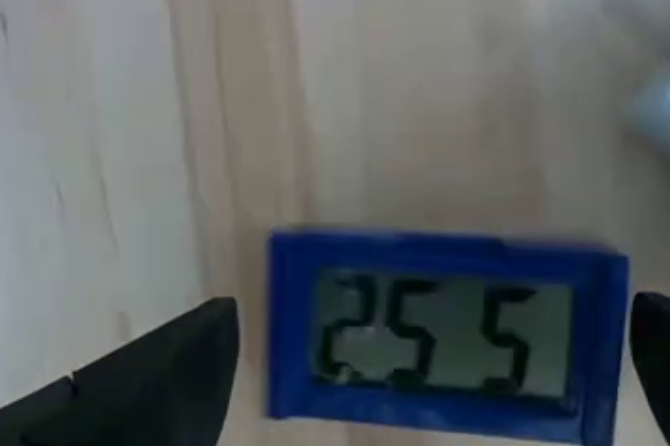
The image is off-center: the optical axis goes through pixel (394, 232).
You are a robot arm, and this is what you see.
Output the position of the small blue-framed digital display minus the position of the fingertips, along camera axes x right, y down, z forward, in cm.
(-0.1, 0.2, 0.0)
